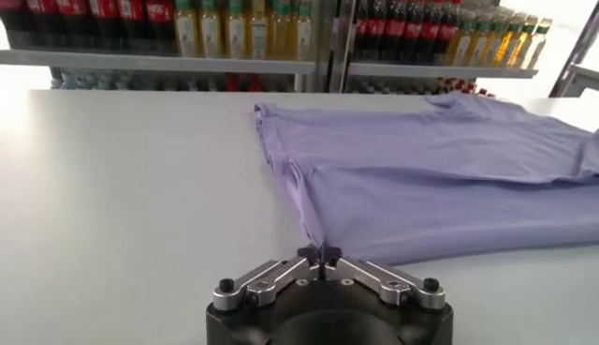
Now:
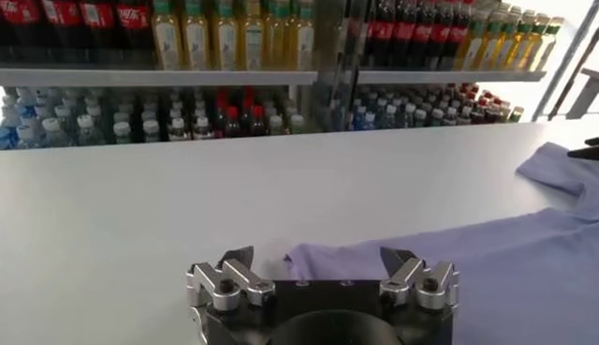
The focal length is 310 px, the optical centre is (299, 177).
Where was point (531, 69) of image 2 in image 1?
[522, 67]
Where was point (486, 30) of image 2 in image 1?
[475, 29]
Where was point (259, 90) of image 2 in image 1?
[266, 81]
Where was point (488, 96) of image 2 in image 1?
[482, 92]
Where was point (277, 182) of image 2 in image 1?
[250, 116]
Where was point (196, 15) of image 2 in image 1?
[210, 11]
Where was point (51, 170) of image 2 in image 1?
[94, 101]
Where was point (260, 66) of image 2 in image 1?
[264, 56]
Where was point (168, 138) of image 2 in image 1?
hidden
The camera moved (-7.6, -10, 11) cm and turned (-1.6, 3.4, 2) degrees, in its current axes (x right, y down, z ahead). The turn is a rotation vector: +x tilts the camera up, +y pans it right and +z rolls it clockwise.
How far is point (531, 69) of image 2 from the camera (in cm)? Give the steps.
In image 1: (522, 67)
Lens distortion: small
Corrected for the turn = (522, 67) rotated by (1.6, -3.4, -2) degrees = (493, 54)
Parallax in x = 493 - 531 = -38 px
Pixels from centre = 493 - 299 = 194 px
Depth = (focal length * move right - pixels from centre * move ahead) / parallax = (310 * (-7.6) - 194 * 11) / (-38) = (-2356 - 2134) / (-38) = -4490 / (-38) = 118.2 cm
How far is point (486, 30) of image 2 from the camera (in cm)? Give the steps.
In image 1: (475, 29)
Lens distortion: small
Corrected for the turn = (475, 29) rotated by (1.6, -3.4, -2) degrees = (448, 17)
Parallax in x = 448 - 486 = -38 px
Pixels from centre = 448 - 299 = 149 px
Depth = (focal length * move right - pixels from centre * move ahead) / parallax = (310 * (-7.6) - 149 * 11) / (-38) = (-2356 - 1639) / (-38) = -3995 / (-38) = 105.1 cm
